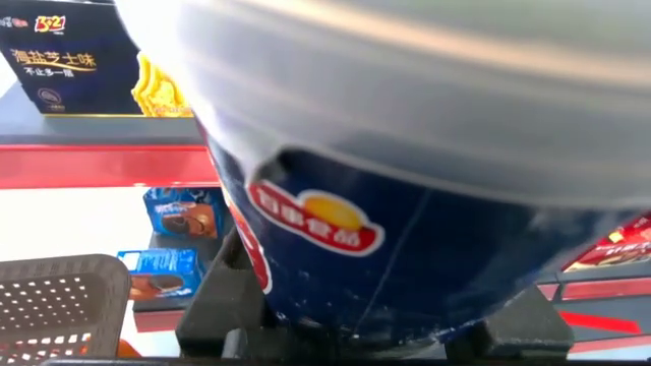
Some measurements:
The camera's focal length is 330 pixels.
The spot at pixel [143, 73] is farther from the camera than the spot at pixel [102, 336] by 5 cm.
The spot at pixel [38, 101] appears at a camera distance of 29 cm.
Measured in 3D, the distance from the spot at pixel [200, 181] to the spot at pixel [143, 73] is 11 cm.
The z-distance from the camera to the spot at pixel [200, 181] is 32 cm.
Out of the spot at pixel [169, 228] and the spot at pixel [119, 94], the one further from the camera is the spot at pixel [169, 228].
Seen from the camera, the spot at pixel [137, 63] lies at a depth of 28 cm.
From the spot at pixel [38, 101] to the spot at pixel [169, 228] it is 40 cm.
